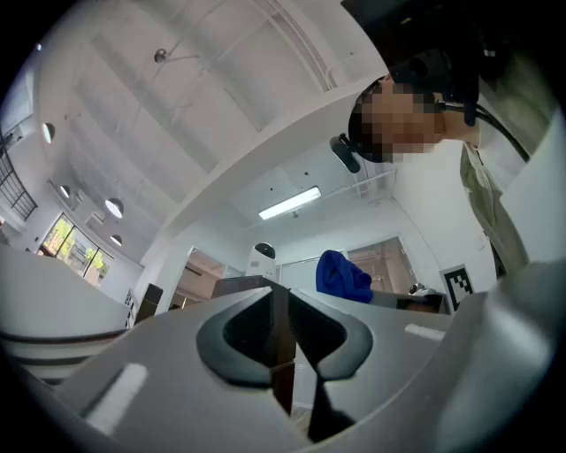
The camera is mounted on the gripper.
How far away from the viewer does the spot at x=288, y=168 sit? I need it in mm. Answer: The depth is 2479 mm.
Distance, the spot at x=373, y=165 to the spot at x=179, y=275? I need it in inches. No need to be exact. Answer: I get 165 in.
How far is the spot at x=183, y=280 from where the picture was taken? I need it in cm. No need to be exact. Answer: Depth: 439 cm.
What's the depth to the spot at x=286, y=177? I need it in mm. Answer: I'd estimate 2618 mm.
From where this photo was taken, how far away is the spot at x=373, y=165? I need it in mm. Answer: I'd say 2046 mm.
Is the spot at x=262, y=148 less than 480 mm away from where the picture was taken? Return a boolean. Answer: false
